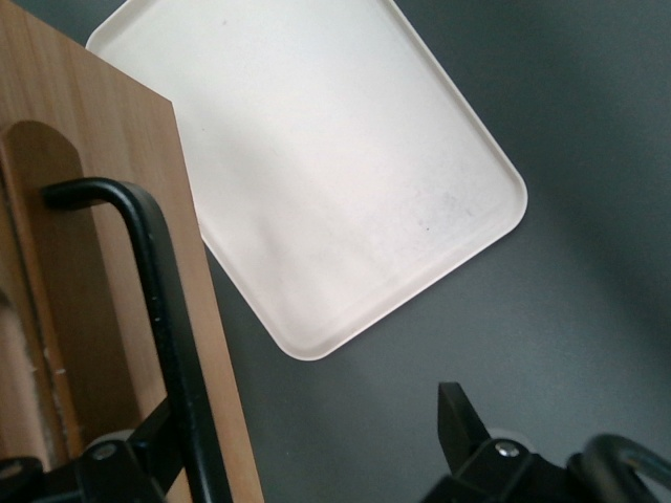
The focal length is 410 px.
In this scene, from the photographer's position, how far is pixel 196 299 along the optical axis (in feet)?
0.70

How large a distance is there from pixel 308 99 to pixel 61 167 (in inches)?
10.43

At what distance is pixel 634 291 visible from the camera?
1.161 ft

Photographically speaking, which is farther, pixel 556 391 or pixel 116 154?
pixel 556 391

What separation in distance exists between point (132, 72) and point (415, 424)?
440 millimetres

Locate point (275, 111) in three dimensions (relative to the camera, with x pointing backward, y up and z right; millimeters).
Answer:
(-378, 132, -61)

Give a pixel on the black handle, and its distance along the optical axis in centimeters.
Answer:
(158, 315), 12.0 centimeters

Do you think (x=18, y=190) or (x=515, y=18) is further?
(x=515, y=18)

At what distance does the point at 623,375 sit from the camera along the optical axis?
36.1 centimetres

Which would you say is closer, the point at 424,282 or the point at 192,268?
the point at 192,268

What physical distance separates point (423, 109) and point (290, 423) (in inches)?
12.94

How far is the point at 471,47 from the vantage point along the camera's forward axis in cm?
35.3

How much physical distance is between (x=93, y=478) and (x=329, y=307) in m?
0.30

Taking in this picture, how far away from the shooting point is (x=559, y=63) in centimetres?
34.5

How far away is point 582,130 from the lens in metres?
0.35

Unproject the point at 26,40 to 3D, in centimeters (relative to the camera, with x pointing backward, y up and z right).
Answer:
(-14.6, 7.7, -11.4)

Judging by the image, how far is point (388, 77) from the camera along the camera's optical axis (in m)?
0.36

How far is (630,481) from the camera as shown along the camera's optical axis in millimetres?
84
